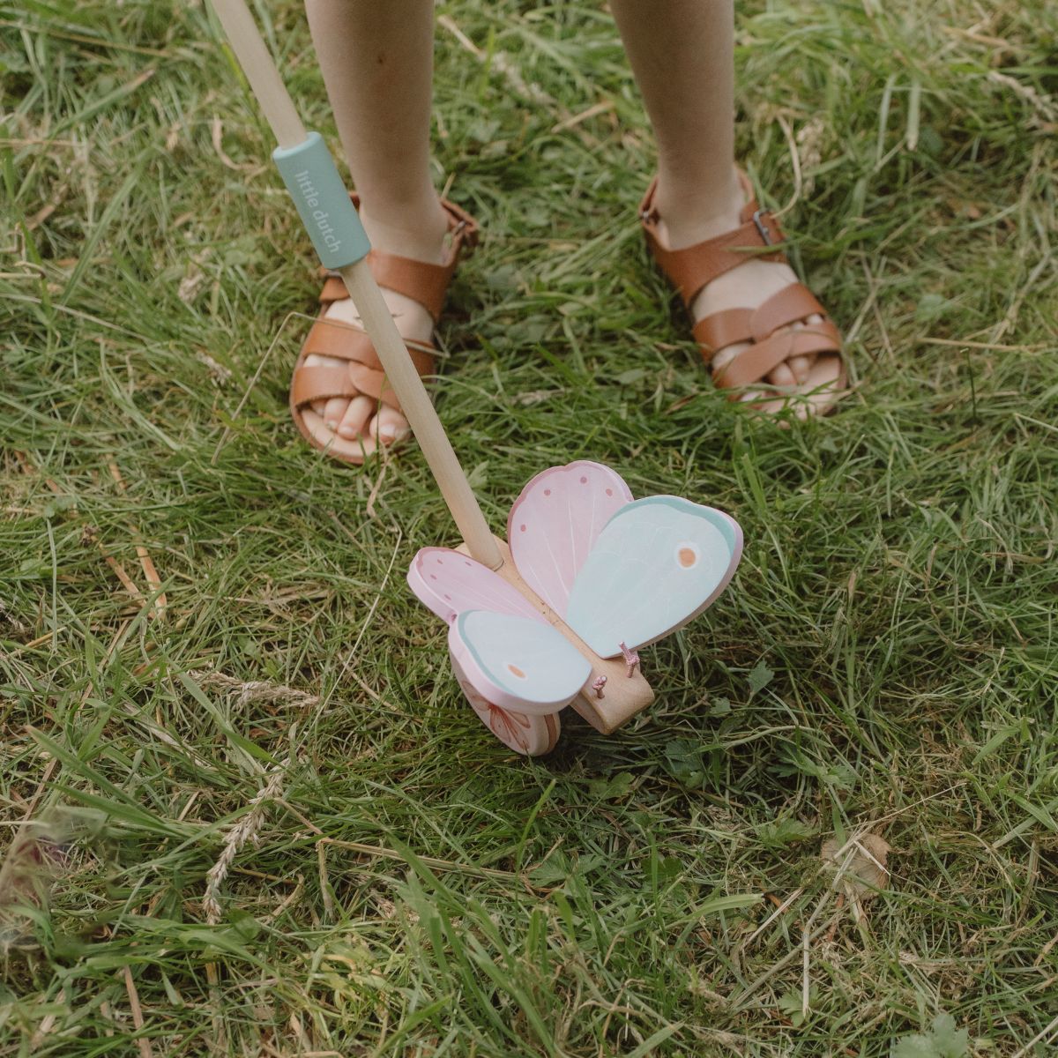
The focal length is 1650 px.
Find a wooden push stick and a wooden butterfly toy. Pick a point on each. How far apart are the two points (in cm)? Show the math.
Wooden push stick: pixel (421, 414), depth ≈ 83.6 cm
Wooden butterfly toy: pixel (576, 601), depth ≈ 85.8 cm
Offset across the image ≈ 12.4 cm
Depth offset = 85.8 - 83.6 = 2.2 cm
Total distance = sqrt(offset across the image^2 + depth offset^2) = sqrt(12.4^2 + 2.2^2) = 12.6 cm
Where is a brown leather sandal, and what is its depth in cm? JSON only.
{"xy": [361, 347], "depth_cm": 102.1}
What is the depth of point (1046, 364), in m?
1.029
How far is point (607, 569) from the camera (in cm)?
85.6
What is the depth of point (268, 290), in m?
1.079
